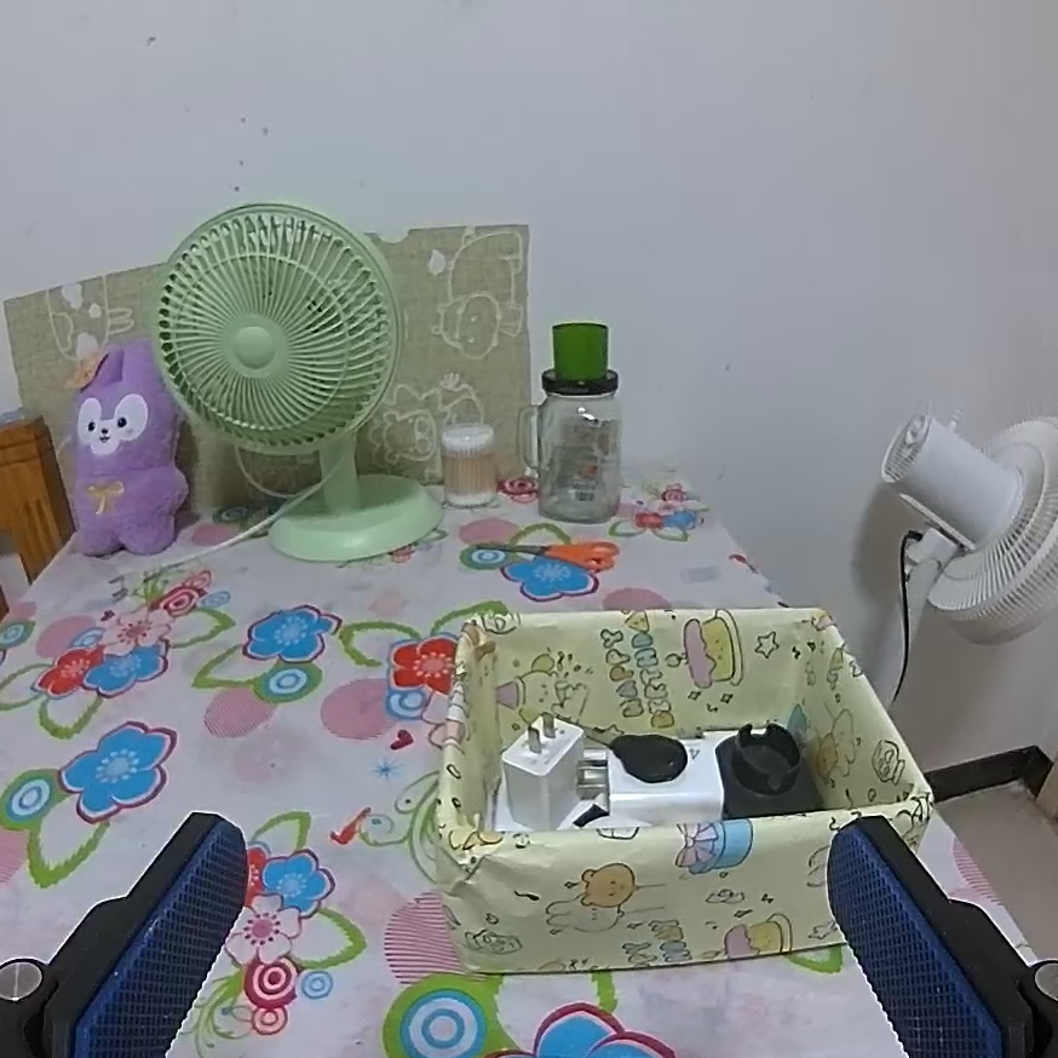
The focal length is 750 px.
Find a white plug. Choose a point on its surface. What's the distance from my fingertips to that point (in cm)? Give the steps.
Where the fingertips would meet: pixel (541, 821), depth ~ 12.9 cm
White plug: pixel (544, 760), depth ~ 35.7 cm
Forward = object depth - fingertip depth = 35.7 - 12.9 = 22.8 cm
Right of the fingertips ~ 0.3 cm
Down from the fingertips ~ 3.4 cm
Distance = sqrt(forward**2 + right**2 + down**2) = sqrt(22.8**2 + 0.3**2 + 3.4**2) = 23.1 cm
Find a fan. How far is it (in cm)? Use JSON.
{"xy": [275, 334], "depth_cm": 51.5}
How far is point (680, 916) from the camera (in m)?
0.28
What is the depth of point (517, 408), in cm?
79.8
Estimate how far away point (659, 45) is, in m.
0.60
